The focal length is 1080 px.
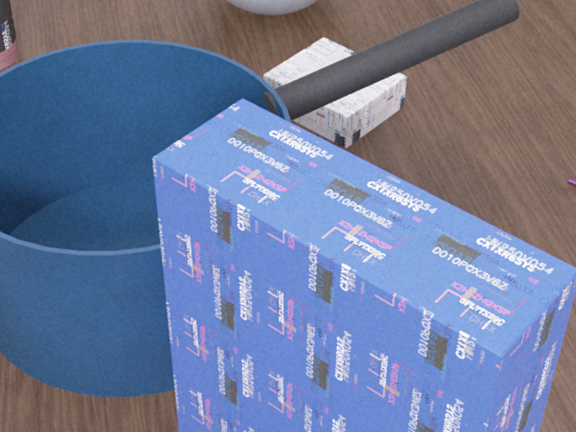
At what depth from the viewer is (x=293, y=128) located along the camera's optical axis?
0.460 metres

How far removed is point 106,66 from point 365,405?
348 millimetres

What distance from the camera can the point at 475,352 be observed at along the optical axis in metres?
0.373

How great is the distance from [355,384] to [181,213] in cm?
10.1

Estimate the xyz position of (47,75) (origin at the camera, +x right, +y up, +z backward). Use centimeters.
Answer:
(-15.2, 8.9, -68.6)

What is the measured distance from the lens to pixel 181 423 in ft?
1.834

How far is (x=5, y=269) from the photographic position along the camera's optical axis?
1.871ft

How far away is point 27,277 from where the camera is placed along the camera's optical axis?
56.5 centimetres

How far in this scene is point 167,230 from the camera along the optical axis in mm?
468

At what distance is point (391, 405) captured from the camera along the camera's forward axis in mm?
424

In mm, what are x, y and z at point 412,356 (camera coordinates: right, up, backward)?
(46, -52, -398)

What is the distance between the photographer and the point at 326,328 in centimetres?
42.6

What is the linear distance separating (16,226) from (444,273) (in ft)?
1.331

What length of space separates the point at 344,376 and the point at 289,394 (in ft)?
0.145

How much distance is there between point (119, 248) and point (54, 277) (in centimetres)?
15.2

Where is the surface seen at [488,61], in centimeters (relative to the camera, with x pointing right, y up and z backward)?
(16.5, 12.7, -88.6)

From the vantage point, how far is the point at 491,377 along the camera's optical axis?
37.4 cm
